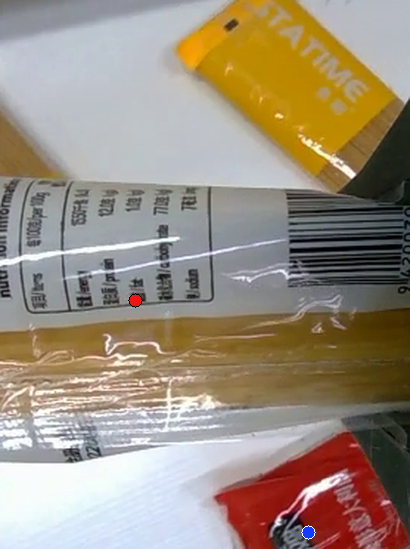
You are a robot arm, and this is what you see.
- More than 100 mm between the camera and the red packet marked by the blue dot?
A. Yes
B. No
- A. Yes
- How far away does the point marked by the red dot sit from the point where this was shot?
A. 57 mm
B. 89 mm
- B. 89 mm
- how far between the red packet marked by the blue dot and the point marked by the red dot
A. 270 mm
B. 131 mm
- A. 270 mm
